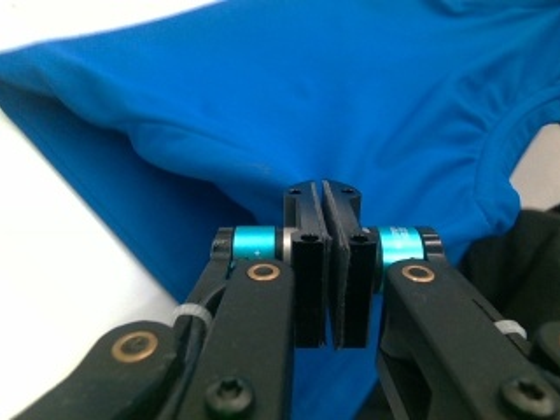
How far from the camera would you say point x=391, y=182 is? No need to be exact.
193 millimetres

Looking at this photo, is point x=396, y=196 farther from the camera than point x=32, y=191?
Yes

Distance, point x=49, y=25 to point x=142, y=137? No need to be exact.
110 millimetres

